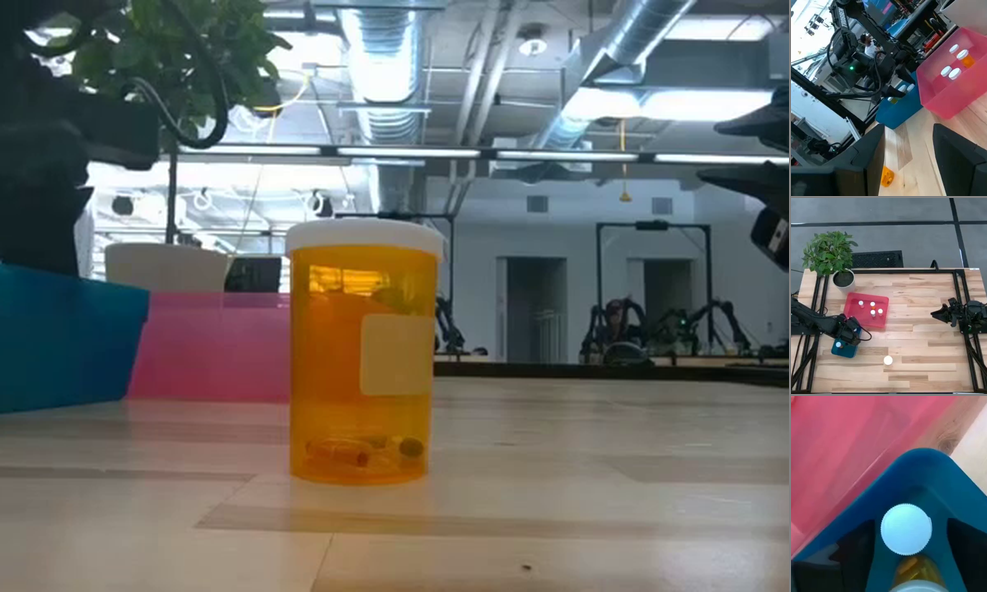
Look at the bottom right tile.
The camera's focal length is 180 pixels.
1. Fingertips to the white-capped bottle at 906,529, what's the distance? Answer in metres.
Around 0.023 metres to the white-capped bottle at 906,529.
